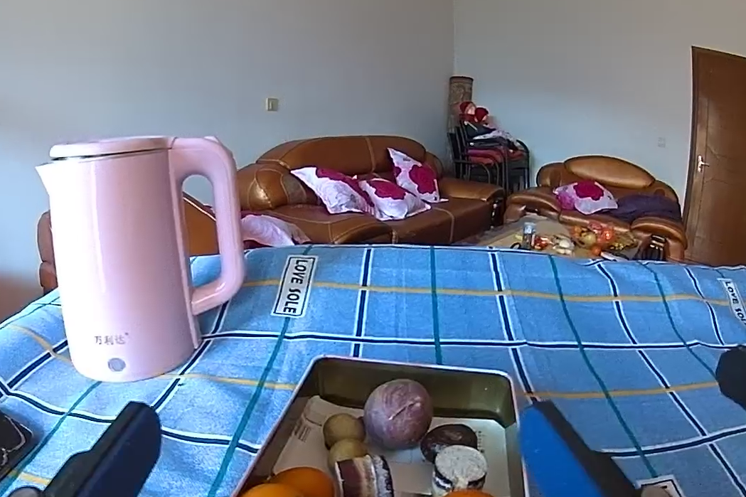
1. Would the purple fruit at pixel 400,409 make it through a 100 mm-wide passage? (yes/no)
yes
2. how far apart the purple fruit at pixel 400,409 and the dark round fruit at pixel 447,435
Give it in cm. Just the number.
3.7
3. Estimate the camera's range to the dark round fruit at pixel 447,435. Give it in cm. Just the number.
26.7
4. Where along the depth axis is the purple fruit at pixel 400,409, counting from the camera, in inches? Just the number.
10.6
